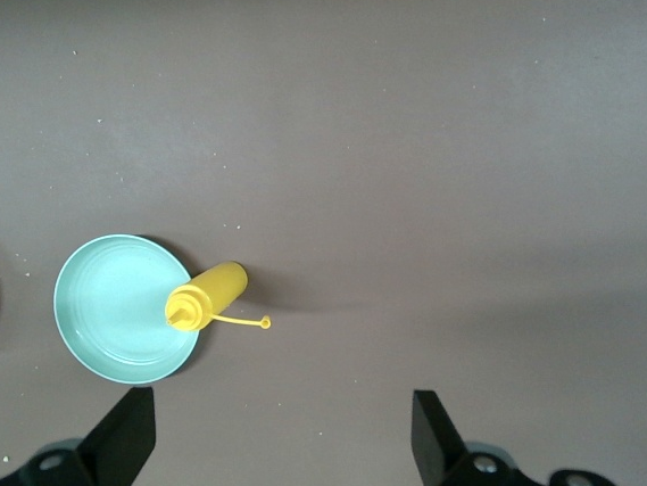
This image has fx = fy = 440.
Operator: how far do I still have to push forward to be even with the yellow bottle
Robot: 0.258m
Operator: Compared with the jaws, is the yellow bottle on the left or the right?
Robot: Left
